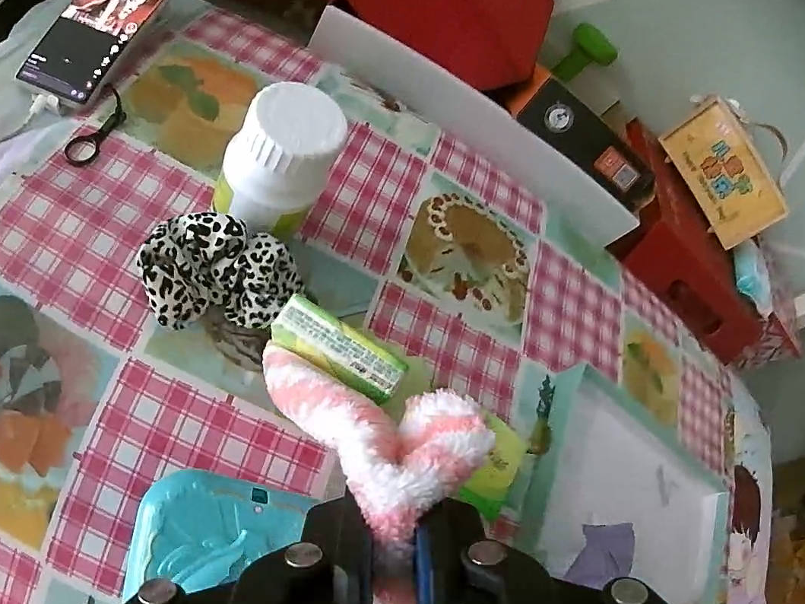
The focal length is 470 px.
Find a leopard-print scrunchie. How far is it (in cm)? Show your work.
Pixel: (217, 271)
Opposite edges: (217, 308), (219, 212)
Span in pixels = sqrt((219 - 217)^2 + (308 - 212)^2) = 96 px
Actual span ≈ 5.1 cm
Depth = focal length * actual span / span in pixels = 470 * 5.1 / 96 = 25.0 cm
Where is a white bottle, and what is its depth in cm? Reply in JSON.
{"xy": [281, 157], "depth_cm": 19.8}
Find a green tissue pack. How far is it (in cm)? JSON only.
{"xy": [340, 348], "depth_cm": 13.1}
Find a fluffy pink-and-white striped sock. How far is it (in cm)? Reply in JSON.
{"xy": [388, 454], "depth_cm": 9.7}
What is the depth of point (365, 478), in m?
0.093
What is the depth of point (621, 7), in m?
0.484
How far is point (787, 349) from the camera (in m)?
0.650
